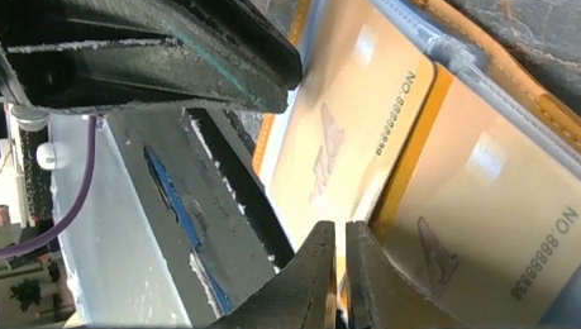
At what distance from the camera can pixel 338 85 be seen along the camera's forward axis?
0.16m

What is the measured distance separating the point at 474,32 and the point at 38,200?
0.94 metres

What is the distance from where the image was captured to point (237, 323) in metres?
0.08

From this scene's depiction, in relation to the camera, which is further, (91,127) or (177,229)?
(91,127)

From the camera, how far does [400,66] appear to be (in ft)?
0.43

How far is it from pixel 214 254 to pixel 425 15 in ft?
0.66

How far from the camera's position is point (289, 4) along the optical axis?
200mm

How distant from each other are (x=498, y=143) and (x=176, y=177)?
25.3cm

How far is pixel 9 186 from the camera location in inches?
53.81

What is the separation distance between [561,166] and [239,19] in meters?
0.10

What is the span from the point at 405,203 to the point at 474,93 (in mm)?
35

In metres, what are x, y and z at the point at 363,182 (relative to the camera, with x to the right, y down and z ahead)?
(0.020, 0.005, 0.148)

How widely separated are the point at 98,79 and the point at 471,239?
12.8 cm

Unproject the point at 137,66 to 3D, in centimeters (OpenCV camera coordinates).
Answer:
(-4.7, -3.0, 17.4)

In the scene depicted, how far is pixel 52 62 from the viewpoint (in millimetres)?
177

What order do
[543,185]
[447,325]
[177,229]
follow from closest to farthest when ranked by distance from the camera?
[447,325], [543,185], [177,229]

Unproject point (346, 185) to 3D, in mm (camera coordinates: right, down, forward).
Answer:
(16, 6, 156)

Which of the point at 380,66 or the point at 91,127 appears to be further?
the point at 91,127

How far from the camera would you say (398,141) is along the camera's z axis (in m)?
0.13

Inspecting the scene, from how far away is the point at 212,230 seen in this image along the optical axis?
0.30 metres

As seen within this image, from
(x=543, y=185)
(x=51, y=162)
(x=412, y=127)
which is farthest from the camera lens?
(x=51, y=162)

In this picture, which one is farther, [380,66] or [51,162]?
[51,162]

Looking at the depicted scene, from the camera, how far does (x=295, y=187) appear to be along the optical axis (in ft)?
0.59
